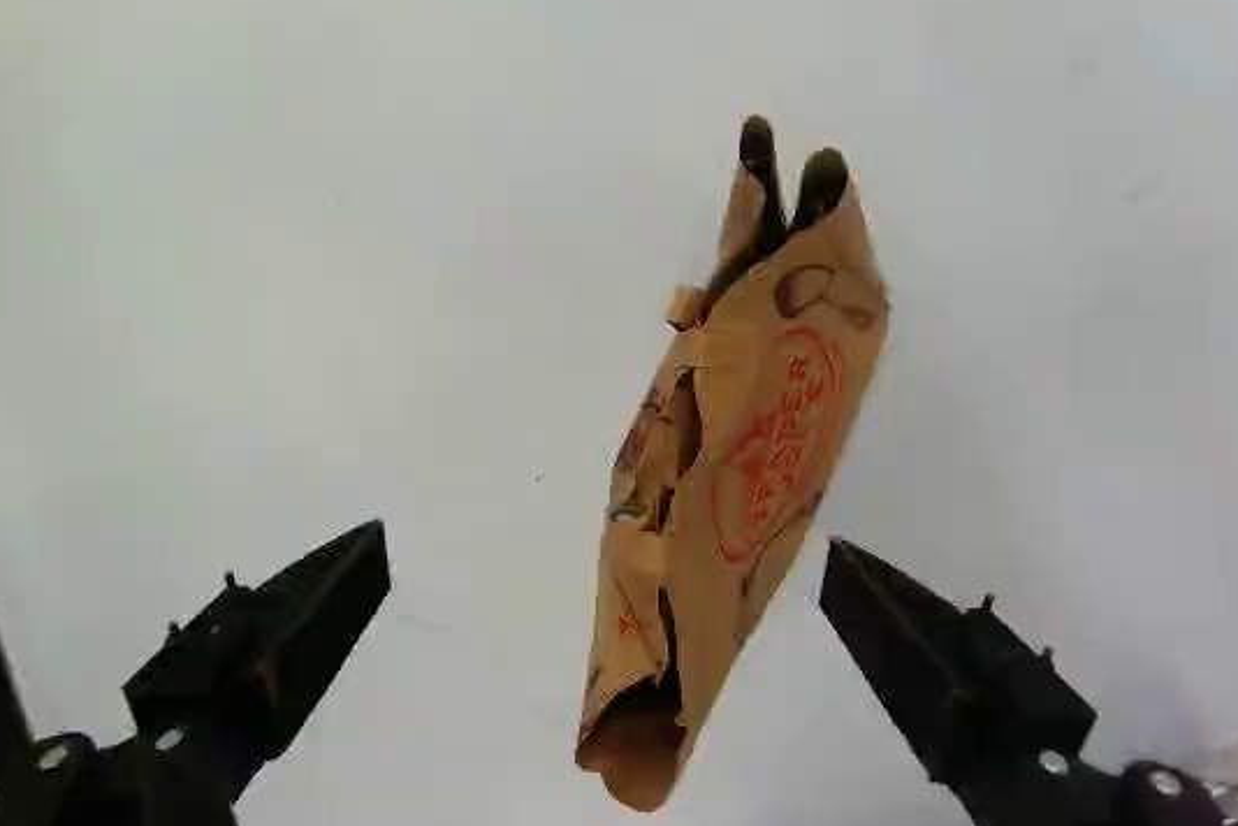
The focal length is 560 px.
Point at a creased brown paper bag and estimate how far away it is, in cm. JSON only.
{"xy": [749, 409], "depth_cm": 33.9}
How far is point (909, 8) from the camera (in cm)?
52.7
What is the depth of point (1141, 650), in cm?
49.7
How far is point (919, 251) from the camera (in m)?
0.533
